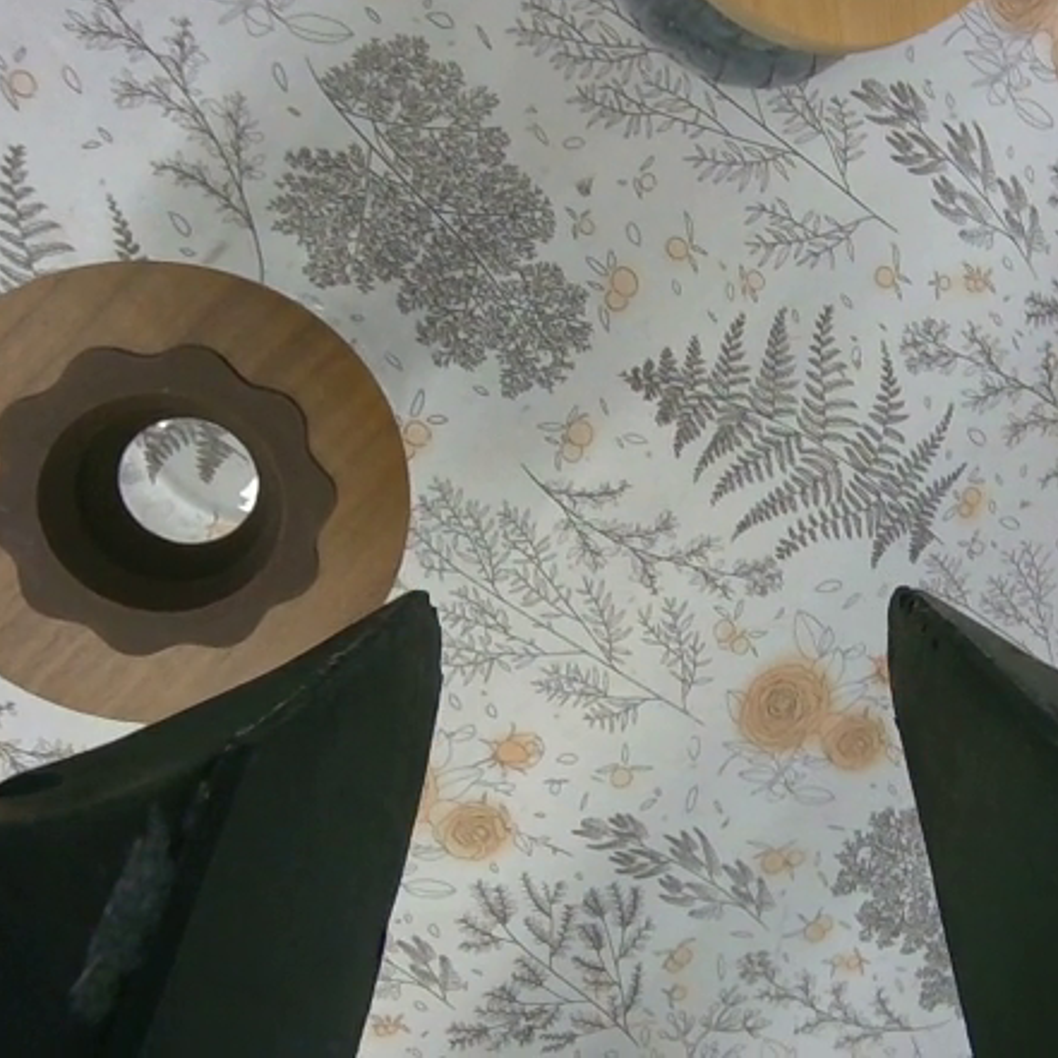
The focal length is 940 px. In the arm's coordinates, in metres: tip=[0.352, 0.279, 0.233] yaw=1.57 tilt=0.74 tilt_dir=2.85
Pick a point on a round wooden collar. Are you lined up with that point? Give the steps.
Round wooden collar: pixel (123, 624)
Spot straight below the gripper: (519, 449)
Offset right in the image ≈ -0.099 m
Offset up in the image ≈ -0.016 m
Image right, in the arm's axes = (cos(yaw), sin(yaw)) = (cos(1.57), sin(1.57)) = (0.001, 1.000)
Image up, in the arm's axes = (-sin(yaw), cos(yaw)) = (-1.000, 0.001)
Move = offset right × image right + offset up × image up = -0.099 × (0.001, 1.000) + (-0.016) × (-1.000, 0.001) = (0.016, -0.099) m
New position = tip + move = (0.352, 0.279) + (0.016, -0.099) = (0.368, 0.180) m
Distance to move = √(0.016² + (-0.099)²) = 0.100 m
Lined up (within 0.02 m)? 0.100 ≥ 0.02, so no
